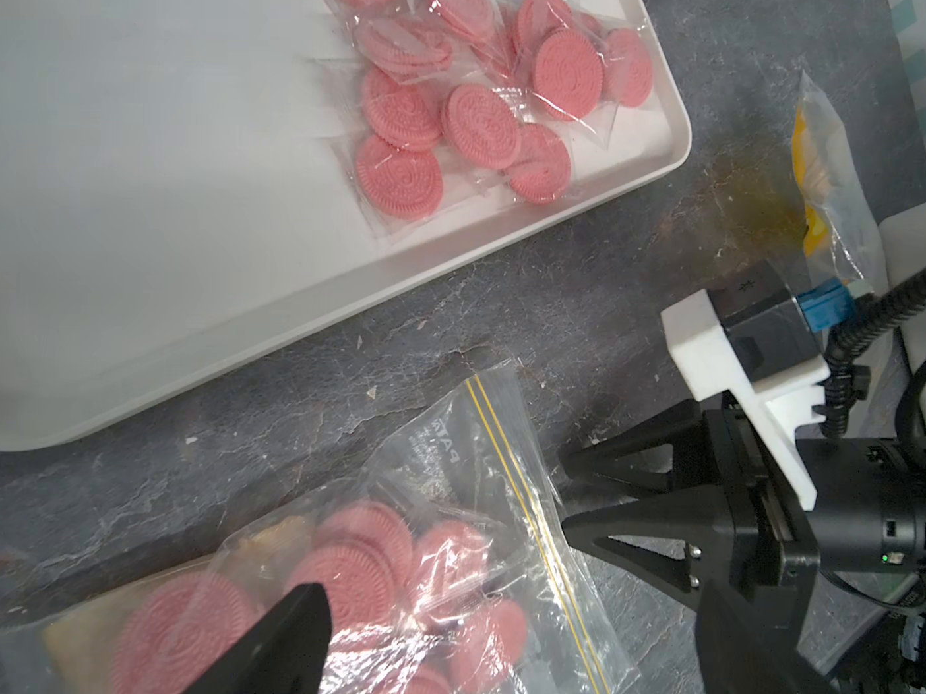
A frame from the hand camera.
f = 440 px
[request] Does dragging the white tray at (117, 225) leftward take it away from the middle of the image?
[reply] yes
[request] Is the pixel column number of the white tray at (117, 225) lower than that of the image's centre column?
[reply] yes
